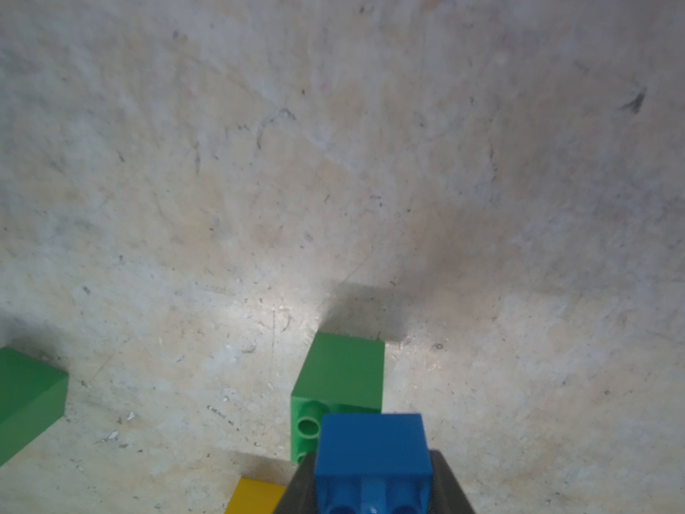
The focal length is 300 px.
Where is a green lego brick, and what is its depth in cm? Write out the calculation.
Location: (340, 381)
Endpoints: (291, 396), (381, 402)
Apparent size = sqrt((381 - 291)^2 + (402 - 396)^2) = 90 px
Physical size: about 3.2 cm
Distance = focal length * physical size / apparent size = 300 * 3.2 / 90 = 10.7 cm
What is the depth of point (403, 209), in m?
0.116
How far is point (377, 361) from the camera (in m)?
0.127
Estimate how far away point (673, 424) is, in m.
0.147
